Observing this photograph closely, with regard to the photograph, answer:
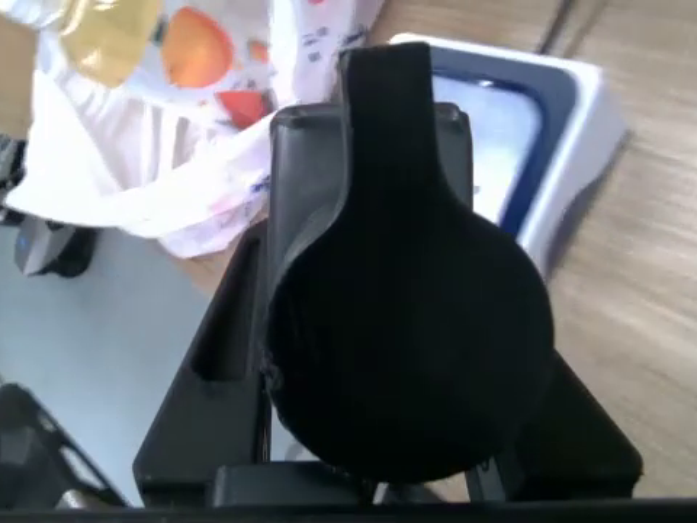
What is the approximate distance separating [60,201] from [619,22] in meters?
0.37

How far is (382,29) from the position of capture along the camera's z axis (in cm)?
28.4

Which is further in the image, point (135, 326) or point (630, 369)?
point (135, 326)

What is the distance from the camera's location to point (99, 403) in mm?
1628

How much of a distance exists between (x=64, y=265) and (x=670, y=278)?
75.75 inches

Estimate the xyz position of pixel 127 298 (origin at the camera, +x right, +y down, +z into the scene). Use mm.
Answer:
(-787, 132, 1622)

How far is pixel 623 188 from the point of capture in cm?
21.3

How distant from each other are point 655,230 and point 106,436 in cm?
179.7

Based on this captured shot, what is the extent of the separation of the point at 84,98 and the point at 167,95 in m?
0.17

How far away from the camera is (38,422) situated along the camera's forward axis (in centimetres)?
48.9

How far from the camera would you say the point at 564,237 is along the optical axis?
0.729ft

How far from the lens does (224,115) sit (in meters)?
0.28

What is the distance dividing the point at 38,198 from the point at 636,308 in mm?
388

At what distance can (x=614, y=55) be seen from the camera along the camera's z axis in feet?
0.73

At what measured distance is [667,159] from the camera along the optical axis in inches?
8.14

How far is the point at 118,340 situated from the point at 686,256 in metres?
1.73

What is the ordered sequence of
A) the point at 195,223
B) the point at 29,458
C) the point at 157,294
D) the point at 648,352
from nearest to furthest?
the point at 648,352 → the point at 195,223 → the point at 29,458 → the point at 157,294

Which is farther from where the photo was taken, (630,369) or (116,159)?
(116,159)

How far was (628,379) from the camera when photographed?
0.20 meters

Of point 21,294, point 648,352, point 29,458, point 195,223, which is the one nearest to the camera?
point 648,352

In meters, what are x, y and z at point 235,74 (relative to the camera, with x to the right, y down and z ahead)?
(-0.064, -0.106, 0.263)

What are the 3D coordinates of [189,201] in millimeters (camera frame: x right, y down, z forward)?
(-99, -38, 287)

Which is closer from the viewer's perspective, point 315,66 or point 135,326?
point 315,66
